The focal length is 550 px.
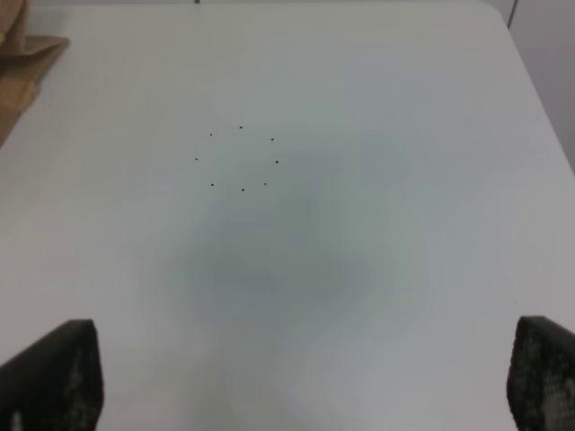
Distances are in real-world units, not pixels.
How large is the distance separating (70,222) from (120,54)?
0.801 ft

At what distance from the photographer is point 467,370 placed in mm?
392

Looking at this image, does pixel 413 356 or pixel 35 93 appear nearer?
pixel 413 356

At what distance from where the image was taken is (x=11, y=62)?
60.0cm

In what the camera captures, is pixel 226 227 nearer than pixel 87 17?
Yes

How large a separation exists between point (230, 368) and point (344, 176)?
0.698 feet

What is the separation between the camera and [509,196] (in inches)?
19.78

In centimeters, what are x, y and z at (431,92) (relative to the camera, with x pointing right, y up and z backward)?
(15.4, 13.4, -59.7)

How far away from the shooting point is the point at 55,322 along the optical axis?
15.98 inches

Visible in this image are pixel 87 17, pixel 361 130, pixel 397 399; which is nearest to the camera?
pixel 397 399

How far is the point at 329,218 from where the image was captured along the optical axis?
1.568 ft

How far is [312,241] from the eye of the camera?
1.514 feet

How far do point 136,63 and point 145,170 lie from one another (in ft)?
0.551

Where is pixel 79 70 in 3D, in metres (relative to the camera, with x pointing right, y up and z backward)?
(-0.228, 0.159, -0.600)

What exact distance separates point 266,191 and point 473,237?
0.184m

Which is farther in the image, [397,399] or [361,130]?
[361,130]

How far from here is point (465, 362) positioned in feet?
1.301

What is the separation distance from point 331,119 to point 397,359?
0.265 meters

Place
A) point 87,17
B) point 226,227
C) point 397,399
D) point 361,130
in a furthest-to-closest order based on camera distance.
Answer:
point 87,17
point 361,130
point 226,227
point 397,399

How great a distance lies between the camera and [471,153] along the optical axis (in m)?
0.537

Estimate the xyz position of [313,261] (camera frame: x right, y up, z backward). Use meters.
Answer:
(0.019, -0.037, -0.448)

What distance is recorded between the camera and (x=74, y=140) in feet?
1.738

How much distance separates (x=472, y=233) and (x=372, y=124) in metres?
0.157
